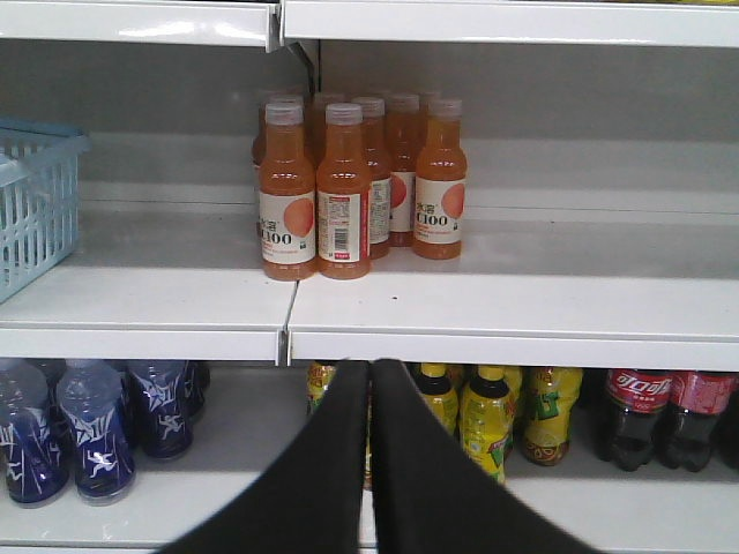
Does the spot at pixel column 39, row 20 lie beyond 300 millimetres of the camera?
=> Yes
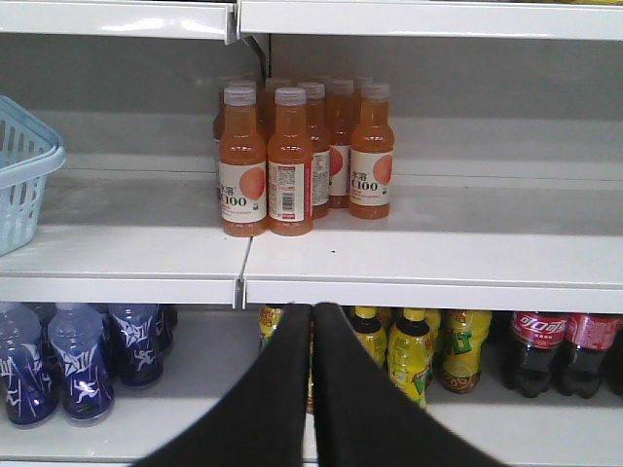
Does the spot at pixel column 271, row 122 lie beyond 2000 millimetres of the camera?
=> No
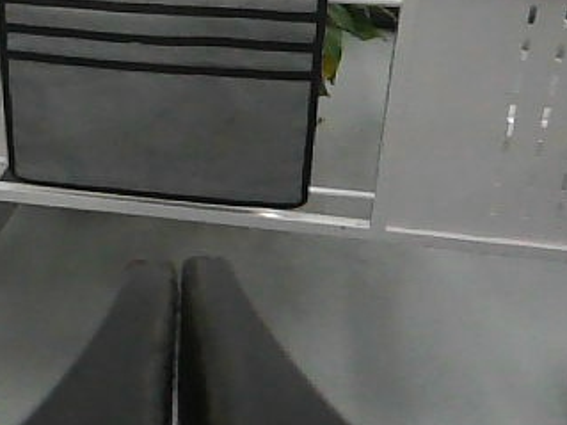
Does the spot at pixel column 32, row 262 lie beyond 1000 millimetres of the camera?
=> Yes
